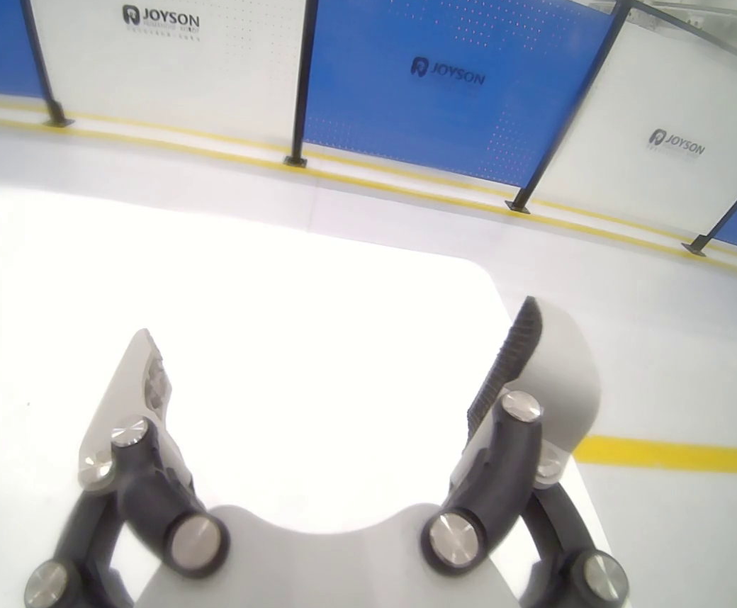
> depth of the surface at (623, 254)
Around 2.177 meters.
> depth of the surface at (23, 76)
Around 1.650 meters.
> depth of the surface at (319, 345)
Around 0.287 meters.
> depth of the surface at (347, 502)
Around 0.202 meters.
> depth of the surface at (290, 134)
Around 1.969 meters.
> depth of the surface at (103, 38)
Around 1.590 meters.
